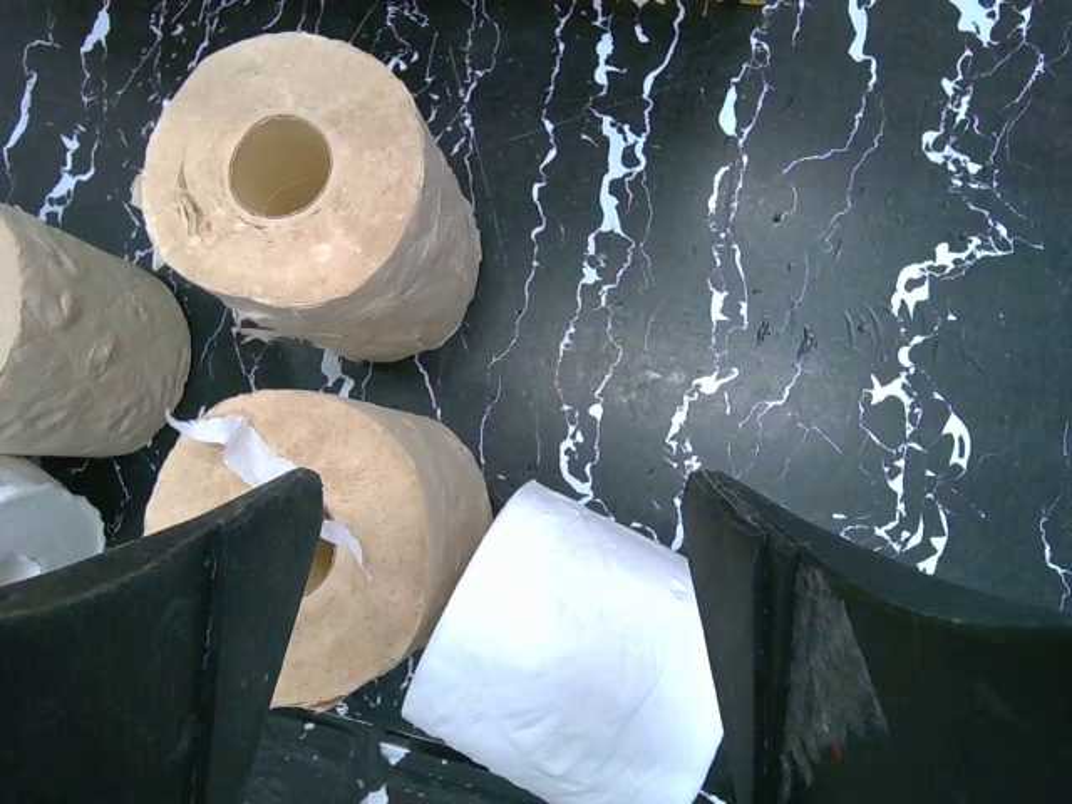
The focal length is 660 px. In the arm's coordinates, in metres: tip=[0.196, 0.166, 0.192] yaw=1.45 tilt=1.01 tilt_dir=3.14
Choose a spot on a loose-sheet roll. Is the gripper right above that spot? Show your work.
Loose-sheet roll: at (563, 670)
Going straight down, the gripper lands at: (577, 484)
Gap right in the image ~ 0.004 m
Gap up in the image ~ -0.062 m
Image right, in the arm's axes = (cos(yaw), sin(yaw)) = (cos(1.45), sin(1.45)) = (0.121, 0.993)
Image up, in the arm's axes = (-sin(yaw), cos(yaw)) = (-0.993, 0.121)
Move = gap right * image right + gap up * image up = 0.004 * (0.121, 0.993) + (-0.062) * (-0.993, 0.121) = (0.062, -0.004) m
New position = tip + move = (0.196, 0.166) + (0.062, -0.004) = (0.258, 0.162) m
Length of the move = sqrt(0.062**2 + (-0.004)**2) = 0.062 m
Lined up (within 0.02 m)? 0.062 >= 0.02, so no
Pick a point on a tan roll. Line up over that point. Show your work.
Tan roll: at (94, 335)
Going straight down, the gripper lands at: (577, 484)
Gap right in the image ~ -0.206 m
Gap up in the image ~ 0.065 m
Image right, in the arm's axes = (cos(yaw), sin(yaw)) = (cos(1.45), sin(1.45)) = (0.121, 0.993)
Image up, in the arm's axes = (-sin(yaw), cos(yaw)) = (-0.993, 0.121)
Move = gap right * image right + gap up * image up = -0.206 * (0.121, 0.993) + 0.065 * (-0.993, 0.121) = (-0.089, -0.197) m
New position = tip + move = (0.196, 0.166) + (-0.089, -0.197) = (0.107, -0.031) m
Length of the move = sqrt((-0.089)**2 + (-0.197)**2) = 0.216 m
Lined up to begin with (within 0.02 m)? 0.216 >= 0.02, so no
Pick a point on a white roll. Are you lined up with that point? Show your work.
White roll: at (51, 526)
Going straight down, the gripper lands at: (577, 484)
Gap right in the image ~ -0.246 m
Gap up in the image ~ -0.021 m
Image right, in the arm's axes = (cos(yaw), sin(yaw)) = (cos(1.45), sin(1.45)) = (0.121, 0.993)
Image up, in the arm's axes = (-sin(yaw), cos(yaw)) = (-0.993, 0.121)
Move = gap right * image right + gap up * image up = -0.246 * (0.121, 0.993) + (-0.021) * (-0.993, 0.121) = (-0.009, -0.247) m
New position = tip + move = (0.196, 0.166) + (-0.009, -0.247) = (0.187, -0.081) m
Length of the move = sqrt((-0.009)**2 + (-0.247)**2) = 0.247 m
Lined up (within 0.02 m)? 0.247 >= 0.02, so no
